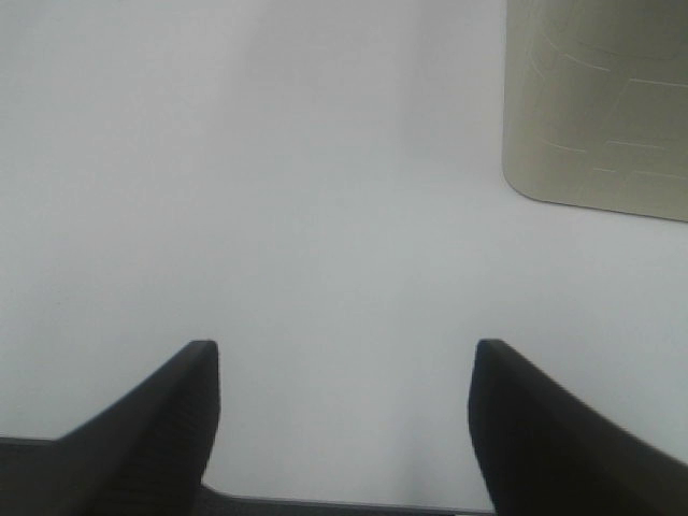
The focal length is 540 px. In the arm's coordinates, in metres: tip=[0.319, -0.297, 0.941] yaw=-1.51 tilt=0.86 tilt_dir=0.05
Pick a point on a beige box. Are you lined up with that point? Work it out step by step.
Beige box: at (602, 97)
Spot straight below the gripper: (328, 471)
Error right in the image ≈ 0.158 m
Error up in the image ≈ 0.195 m
Image right, in the arm's axes = (cos(yaw), sin(yaw)) = (cos(-1.51), sin(-1.51)) = (0.061, -0.998)
Image up, in the arm's axes = (-sin(yaw), cos(yaw)) = (0.998, 0.061)
Move = error right * image right + error up * image up = 0.158 * (0.061, -0.998) + 0.195 * (0.998, 0.061) = (0.204, -0.146) m
Target = tip + move = (0.319, -0.297) + (0.204, -0.146) = (0.523, -0.443) m
Length of the move = sqrt(0.204^2 + (-0.146)^2) = 0.251 m
Lined up (within 0.02 m)? 0.251 >= 0.02, so no
